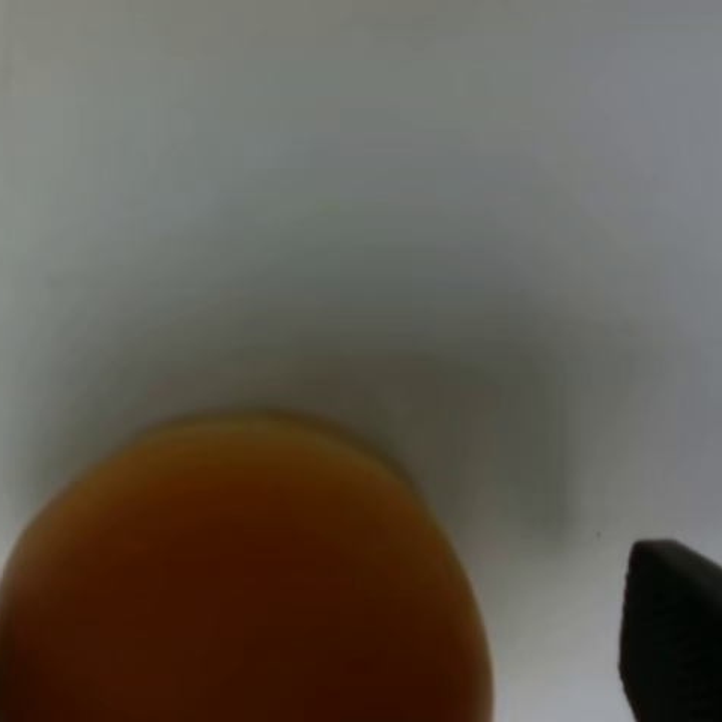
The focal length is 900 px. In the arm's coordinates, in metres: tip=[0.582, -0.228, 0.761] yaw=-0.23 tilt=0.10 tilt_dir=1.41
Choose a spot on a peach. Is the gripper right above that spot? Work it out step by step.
Peach: at (236, 581)
Going straight down, the gripper lands at: (276, 600)
Offset right in the image ≈ -0.005 m
Offset up in the image ≈ 0.008 m
Image right, in the arm's axes = (cos(yaw), sin(yaw)) = (cos(-0.23), sin(-0.23)) = (0.974, -0.228)
Image up, in the arm's axes = (-sin(yaw), cos(yaw)) = (0.228, 0.974)
Move = offset right × image right + offset up × image up = -0.005 × (0.974, -0.228) + 0.008 × (0.228, 0.974) = (-0.003, 0.009) m
New position = tip + move = (0.582, -0.228) + (-0.003, 0.009) = (0.579, -0.219) m
Length of the move = √((-0.003)² + 0.009²) = 0.009 m
Lined up (within 0.02 m)? 0.009 < 0.02, so yes
